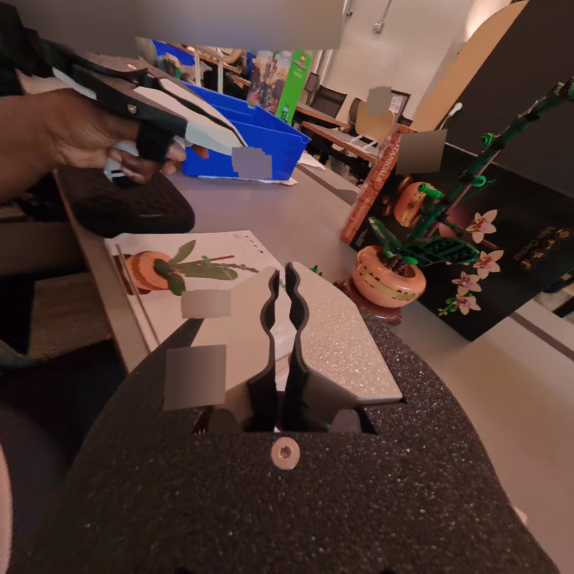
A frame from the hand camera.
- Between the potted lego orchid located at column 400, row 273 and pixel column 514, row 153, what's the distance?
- 0.286m
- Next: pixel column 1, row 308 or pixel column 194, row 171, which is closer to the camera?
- pixel column 1, row 308
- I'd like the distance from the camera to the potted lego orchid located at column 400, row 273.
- 0.264m
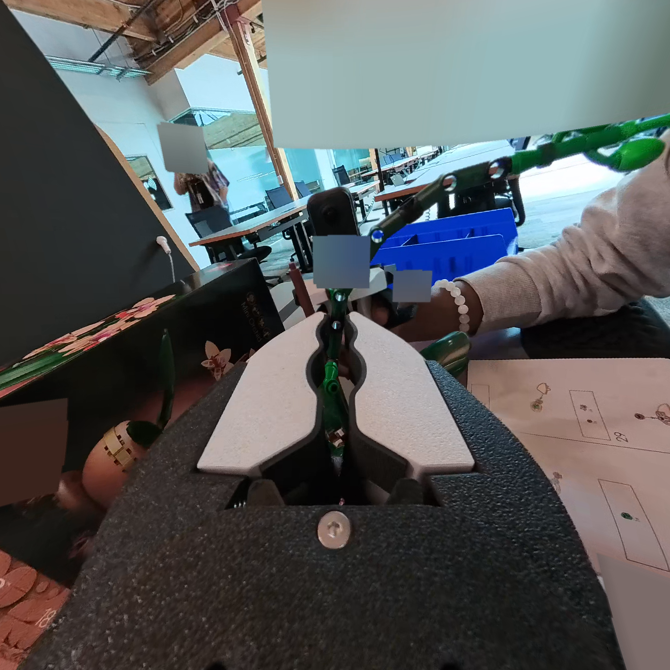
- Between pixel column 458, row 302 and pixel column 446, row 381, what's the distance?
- 0.259m
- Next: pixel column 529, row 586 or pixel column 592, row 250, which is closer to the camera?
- pixel column 529, row 586
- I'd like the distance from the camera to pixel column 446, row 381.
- 0.087m
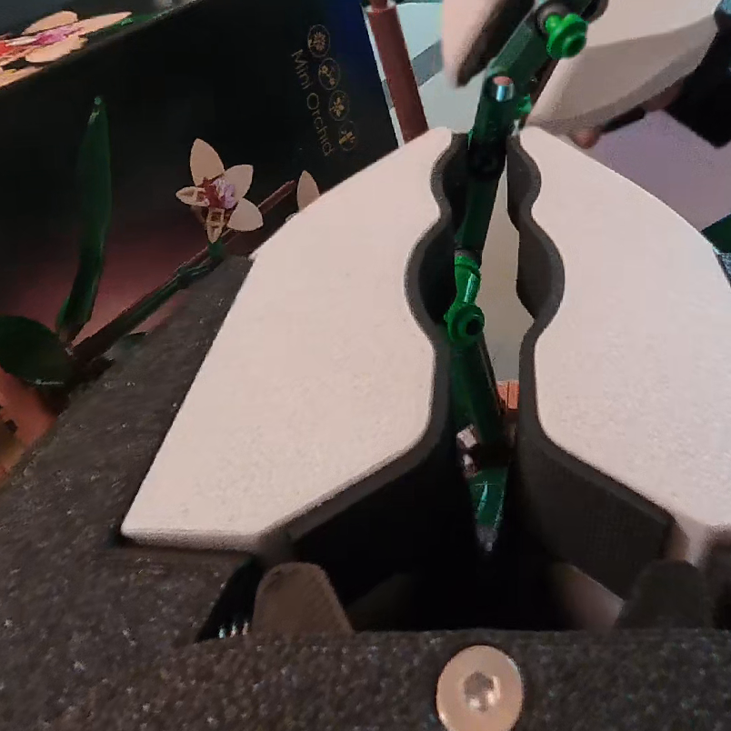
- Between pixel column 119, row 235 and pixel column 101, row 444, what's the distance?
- 0.162m
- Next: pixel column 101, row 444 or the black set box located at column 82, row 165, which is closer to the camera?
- pixel column 101, row 444
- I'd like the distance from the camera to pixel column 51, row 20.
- 0.236m
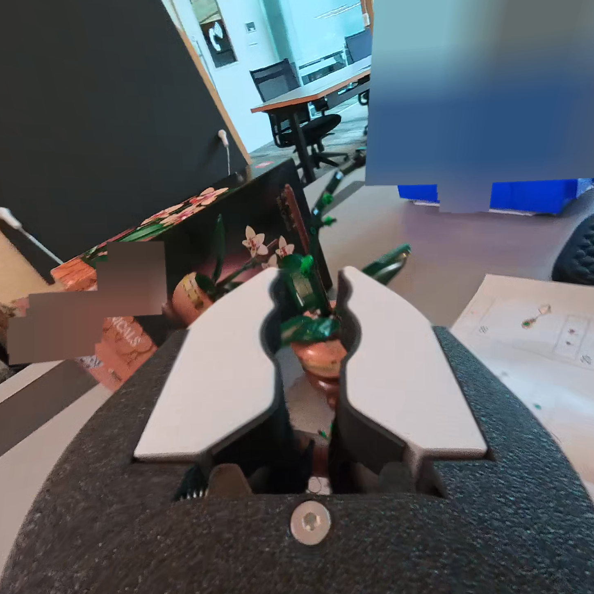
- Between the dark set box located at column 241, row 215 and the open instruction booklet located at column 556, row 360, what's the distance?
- 0.329m
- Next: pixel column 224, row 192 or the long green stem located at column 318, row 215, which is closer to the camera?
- the long green stem located at column 318, row 215
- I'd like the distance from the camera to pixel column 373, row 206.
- 0.668m
